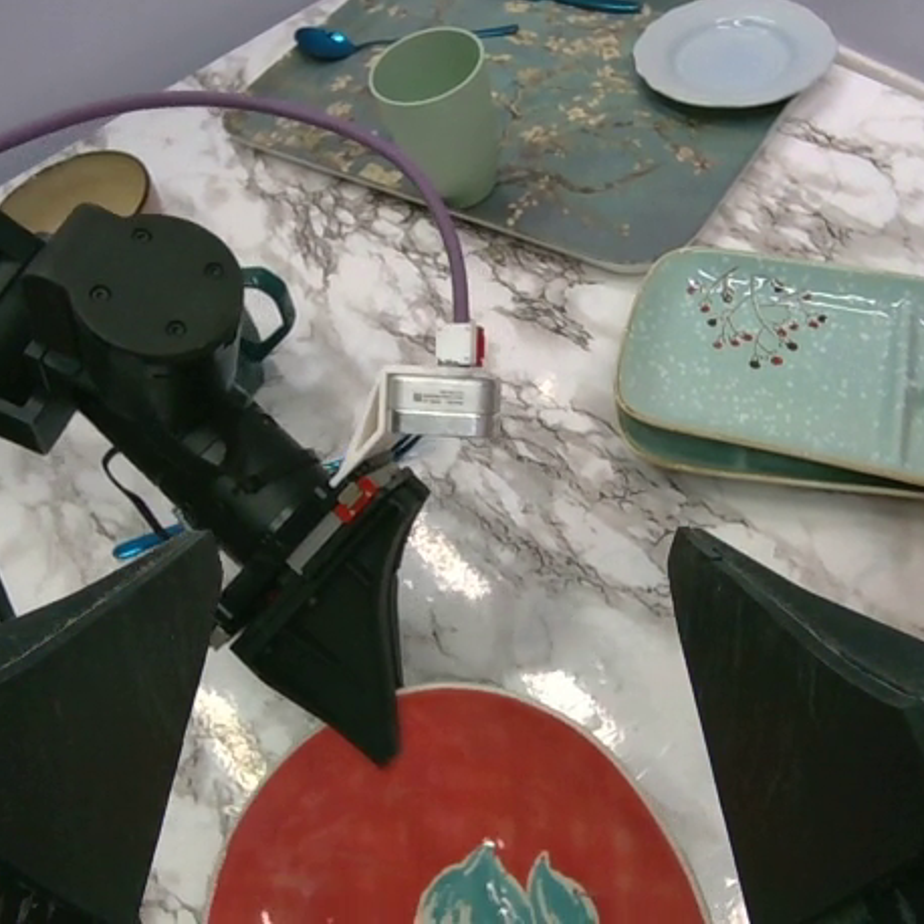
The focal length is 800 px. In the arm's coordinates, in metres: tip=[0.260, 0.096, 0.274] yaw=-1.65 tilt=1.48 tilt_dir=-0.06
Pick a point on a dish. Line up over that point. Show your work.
Dish: pixel (900, 378)
Spot straight below the gripper: (549, 797)
Gap right in the picture ≈ 0.200 m
Gap up in the picture ≈ 0.197 m
Picture right, in the arm's axes = (cos(yaw), sin(yaw)) = (cos(-1.65), sin(-1.65)) = (-0.079, -0.997)
Picture up, in the arm's axes = (-sin(yaw), cos(yaw)) = (0.997, -0.079)
Move = gap right × picture right + gap up × picture up = 0.200 × (-0.079, -0.997) + 0.197 × (0.997, -0.079) = (0.181, -0.215) m
New position = tip + move = (0.260, 0.096) + (0.181, -0.215) = (0.441, -0.119) m
Distance to move = √(0.181² + (-0.215)²) = 0.281 m
Lined up already (within 0.02 m)? 0.281 ≥ 0.02, so no
